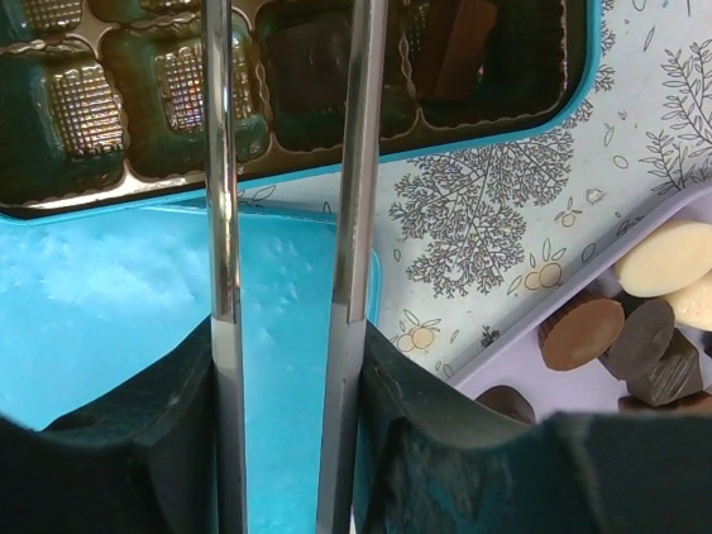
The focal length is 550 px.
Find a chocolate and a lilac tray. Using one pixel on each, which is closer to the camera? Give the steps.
Chocolate: pixel (582, 328), depth: about 21.6 cm
Lilac tray: pixel (582, 390), depth: about 24.7 cm
Comparison: 21.6 < 24.7
Closer to the camera: chocolate
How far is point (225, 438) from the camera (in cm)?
10.6
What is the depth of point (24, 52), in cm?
15.8
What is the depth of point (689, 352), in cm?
22.6
